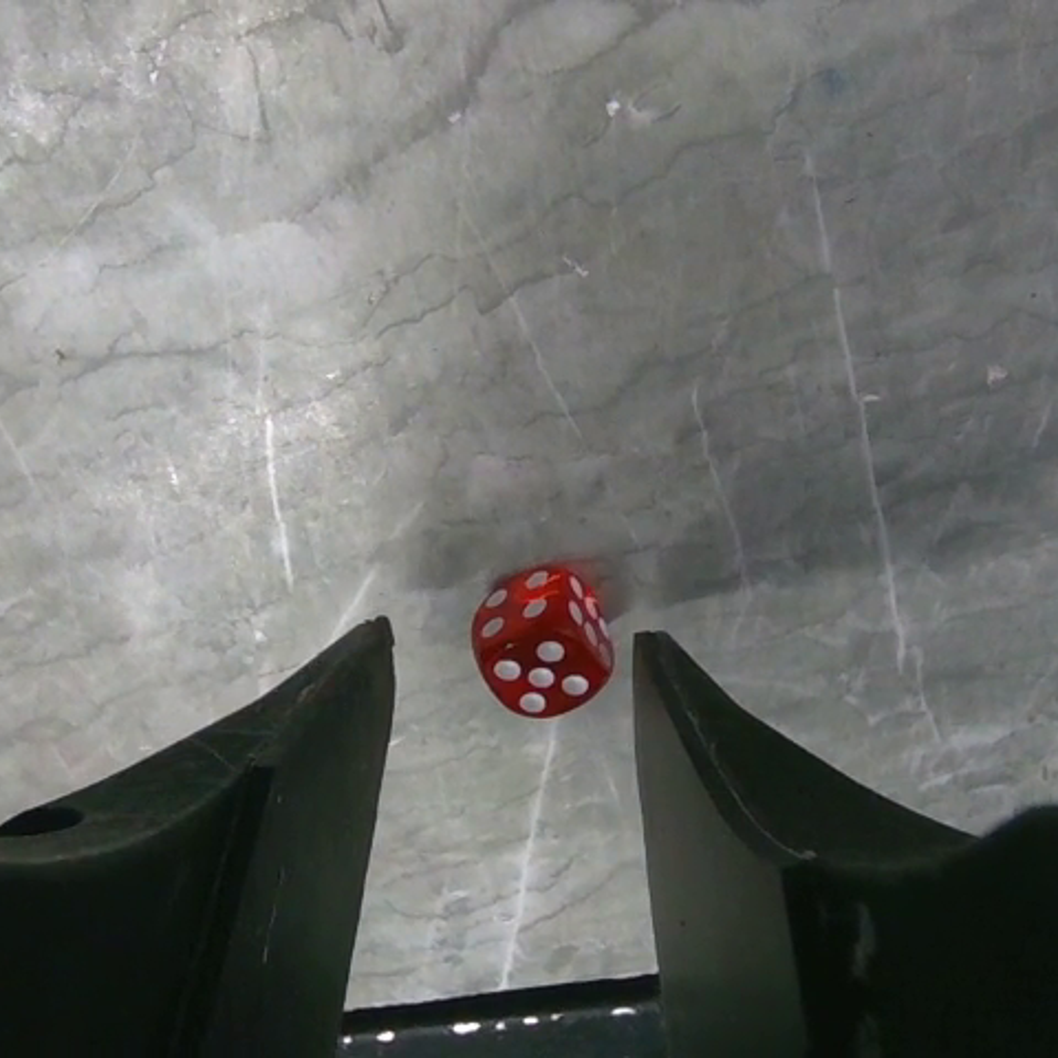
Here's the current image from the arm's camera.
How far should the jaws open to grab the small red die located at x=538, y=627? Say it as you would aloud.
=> Two centimetres
